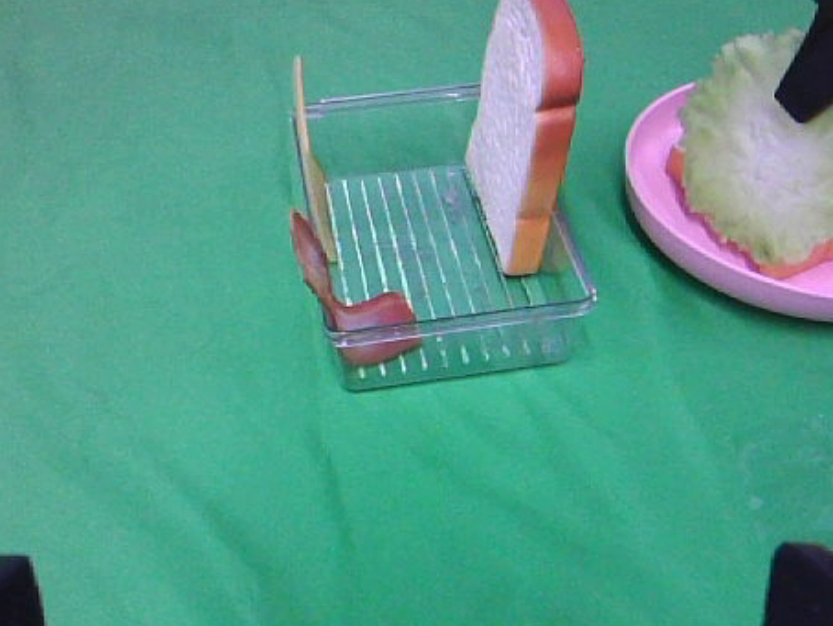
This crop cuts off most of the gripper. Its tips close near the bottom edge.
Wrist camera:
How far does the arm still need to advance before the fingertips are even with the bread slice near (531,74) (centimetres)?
Around 36 cm to go.
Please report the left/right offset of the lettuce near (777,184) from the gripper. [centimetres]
21 cm right, roughly.
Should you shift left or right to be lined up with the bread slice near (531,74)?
Right.
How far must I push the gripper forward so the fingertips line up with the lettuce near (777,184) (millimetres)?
I'd say 393 mm.
